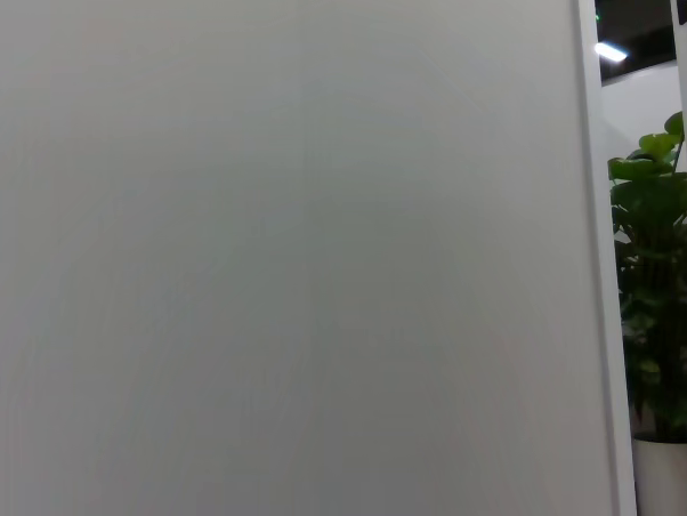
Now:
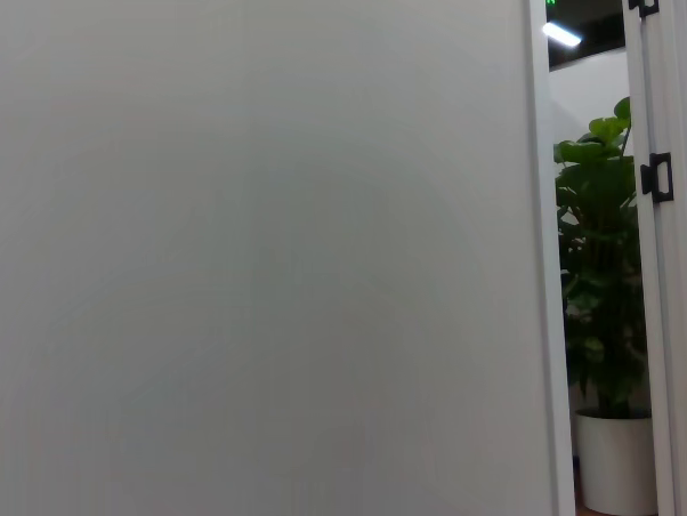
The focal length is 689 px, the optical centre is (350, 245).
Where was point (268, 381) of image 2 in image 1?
[327, 406]
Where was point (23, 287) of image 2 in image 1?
[94, 314]
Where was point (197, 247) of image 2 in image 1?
[258, 272]
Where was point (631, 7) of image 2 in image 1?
[681, 22]
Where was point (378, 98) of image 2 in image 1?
[431, 122]
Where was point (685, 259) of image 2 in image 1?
out of view
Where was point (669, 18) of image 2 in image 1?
out of view
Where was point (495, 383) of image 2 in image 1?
[553, 407]
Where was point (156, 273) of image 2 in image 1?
[219, 299]
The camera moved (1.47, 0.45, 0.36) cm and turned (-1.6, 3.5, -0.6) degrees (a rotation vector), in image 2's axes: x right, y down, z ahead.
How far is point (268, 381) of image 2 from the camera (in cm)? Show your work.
Same point in image 1: (327, 406)
Lens distortion: small
Without the rotation = (327, 406) rotated by (1.6, -3.5, 0.6) degrees = (283, 386)
Shift in x = 283 - 268 = 15 px
Pixels from centre = 283 - 350 = -67 px
Depth = (focal length · move right - pixels from centre · move ahead) / shift = (689 · 1.47 - (-67) · 0.36) / 15 = (1012.83 - (-24.12)) / 15 = 1036.95 / 15 = 69.1 cm
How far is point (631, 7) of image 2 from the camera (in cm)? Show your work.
Same point in image 1: (681, 22)
Lens distortion: small
Without the rotation = (681, 22) rotated by (1.6, -3.5, 0.6) degrees = (636, 10)
Shift in x = 636 - 631 = 5 px, too small to triangulate
Estimated depth ≈ 171.7 cm
